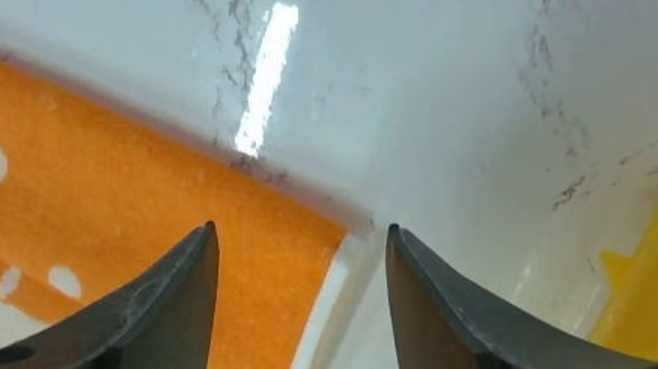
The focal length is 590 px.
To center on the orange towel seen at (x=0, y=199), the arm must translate left.
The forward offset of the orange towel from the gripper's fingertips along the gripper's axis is 7 cm.
